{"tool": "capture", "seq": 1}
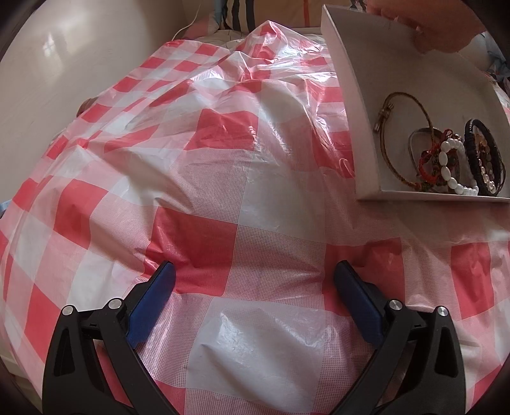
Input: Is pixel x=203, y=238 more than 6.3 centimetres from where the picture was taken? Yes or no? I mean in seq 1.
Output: Yes.
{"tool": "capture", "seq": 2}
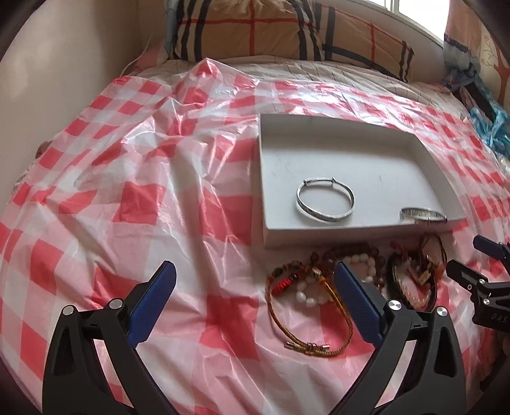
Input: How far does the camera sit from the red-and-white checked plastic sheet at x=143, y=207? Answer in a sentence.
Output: Its depth is about 18 centimetres.
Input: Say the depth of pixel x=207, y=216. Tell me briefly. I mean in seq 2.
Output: About 19 centimetres.
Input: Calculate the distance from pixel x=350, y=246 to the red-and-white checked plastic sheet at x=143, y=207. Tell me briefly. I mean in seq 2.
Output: Close to 21 centimetres.
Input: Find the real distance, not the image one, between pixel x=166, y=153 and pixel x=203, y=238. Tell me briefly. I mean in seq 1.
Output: Roughly 8 centimetres.
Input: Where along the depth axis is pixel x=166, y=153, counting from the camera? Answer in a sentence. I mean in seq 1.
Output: The depth is 14 centimetres.
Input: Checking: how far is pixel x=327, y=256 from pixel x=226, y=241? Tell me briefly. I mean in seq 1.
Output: Estimated: 6 centimetres.
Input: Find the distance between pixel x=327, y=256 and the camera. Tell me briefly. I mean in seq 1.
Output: Looks like 10 centimetres.
